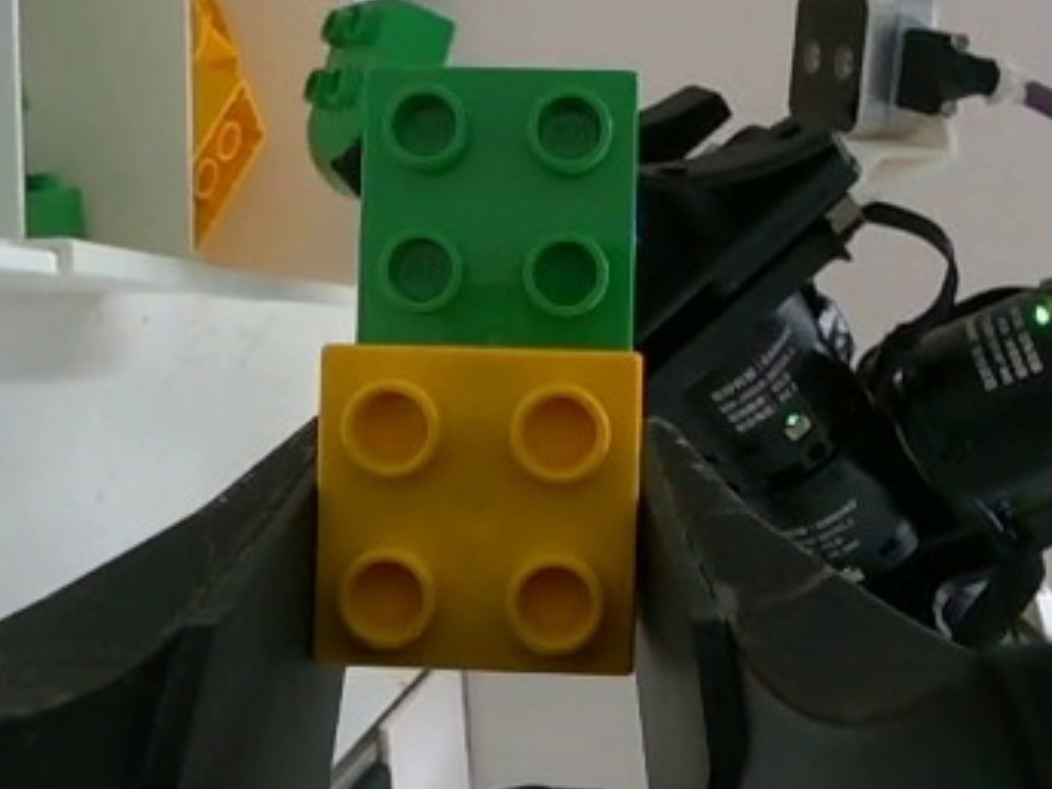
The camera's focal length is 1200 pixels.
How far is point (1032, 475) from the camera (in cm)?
32.6
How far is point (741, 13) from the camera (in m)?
0.868
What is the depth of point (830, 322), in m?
0.342
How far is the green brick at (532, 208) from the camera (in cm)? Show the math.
Physical size ≈ 3.1 cm
Edges: (361, 205), (633, 210)
Apparent size = sqrt((633 - 361)^2 + (210 - 205)^2) = 272 px
Distance from the camera = focal length * physical size / apparent size = 1200 * 3.1 / 272 = 13.7 cm
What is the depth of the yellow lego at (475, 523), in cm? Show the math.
Physical size ≈ 3.3 cm
Edges: (470, 669), (483, 351)
Apparent size = sqrt((483 - 470)^2 + (669 - 351)^2) = 318 px
Distance from the camera = focal length * physical size / apparent size = 1200 * 3.3 / 318 = 12.5 cm
